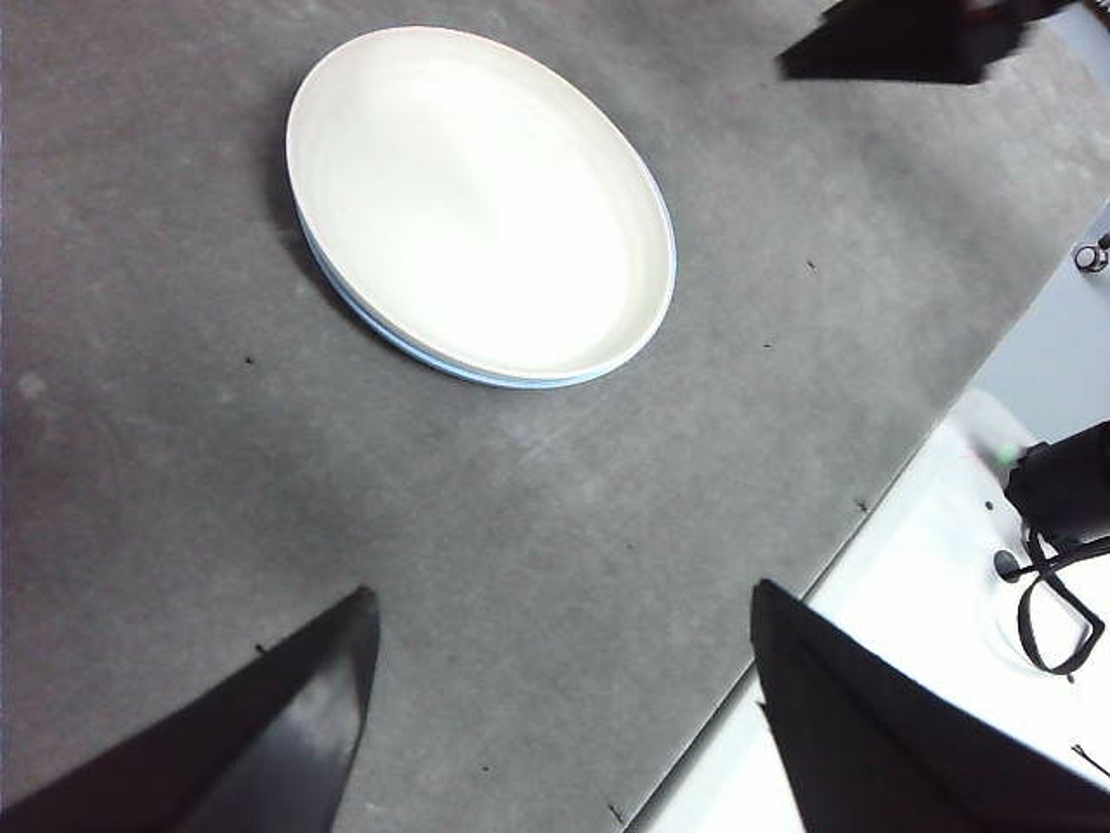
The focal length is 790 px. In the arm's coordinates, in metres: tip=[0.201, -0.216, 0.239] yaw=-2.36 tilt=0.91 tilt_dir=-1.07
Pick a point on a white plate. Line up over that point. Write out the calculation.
White plate: at (479, 209)
Spot straight below the gripper: (379, 755)
Error right in the image ≈ 0.019 m
Error up in the image ≈ 0.267 m
Image right, in the arm's axes = (cos(yaw), sin(yaw)) = (cos(-2.36), sin(-2.36)) = (-0.710, -0.704)
Image up, in the arm's axes = (-sin(yaw), cos(yaw)) = (0.704, -0.710)
Move = error right * image right + error up * image up = 0.019 * (-0.710, -0.704) + 0.267 * (0.704, -0.710) = (0.174, -0.203) m
New position = tip + move = (0.201, -0.216) + (0.174, -0.203) = (0.375, -0.419) m
Distance to move = sqrt(0.174^2 + (-0.203)^2) = 0.267 m
Lined up before moving (within 0.02 m)? 0.267 >= 0.02, so no
